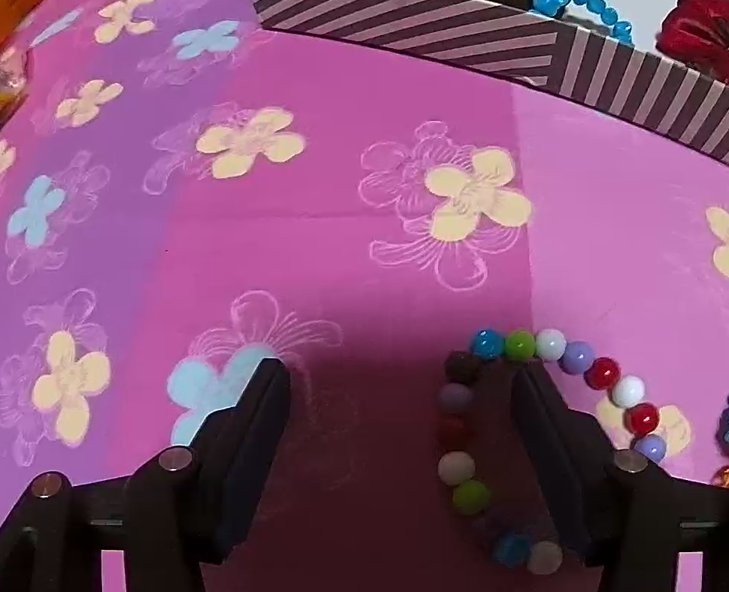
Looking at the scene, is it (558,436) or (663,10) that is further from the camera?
(663,10)

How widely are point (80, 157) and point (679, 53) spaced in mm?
298

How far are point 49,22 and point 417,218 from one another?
0.36 meters

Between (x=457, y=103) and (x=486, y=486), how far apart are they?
0.14 m

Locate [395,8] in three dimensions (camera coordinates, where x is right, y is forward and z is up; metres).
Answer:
(0.011, 0.163, 0.117)

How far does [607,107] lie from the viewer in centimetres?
15.7

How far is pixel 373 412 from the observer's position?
12.7cm

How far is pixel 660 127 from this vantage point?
151 mm

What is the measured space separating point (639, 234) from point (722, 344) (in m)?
0.05

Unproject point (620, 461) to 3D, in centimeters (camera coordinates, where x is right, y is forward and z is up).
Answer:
(4.4, 6.9, -3.0)

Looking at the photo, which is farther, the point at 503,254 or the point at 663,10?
the point at 663,10

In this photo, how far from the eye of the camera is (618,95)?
0.15 metres

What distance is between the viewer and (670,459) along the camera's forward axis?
0.358ft

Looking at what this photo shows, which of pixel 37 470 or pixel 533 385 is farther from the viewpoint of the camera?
pixel 37 470

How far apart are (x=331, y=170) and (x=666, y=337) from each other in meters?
0.13

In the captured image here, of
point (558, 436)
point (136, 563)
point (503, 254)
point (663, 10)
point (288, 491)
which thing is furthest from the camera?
point (663, 10)

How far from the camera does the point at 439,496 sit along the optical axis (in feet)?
0.38

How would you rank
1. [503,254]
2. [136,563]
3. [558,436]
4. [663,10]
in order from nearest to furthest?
1. [136,563]
2. [558,436]
3. [503,254]
4. [663,10]

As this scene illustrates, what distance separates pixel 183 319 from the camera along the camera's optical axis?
144 millimetres

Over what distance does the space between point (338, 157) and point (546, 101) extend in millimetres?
89

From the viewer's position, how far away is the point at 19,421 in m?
0.13

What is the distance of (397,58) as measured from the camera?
0.18m

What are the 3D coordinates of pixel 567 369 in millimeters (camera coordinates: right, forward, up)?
(58, 124, -22)
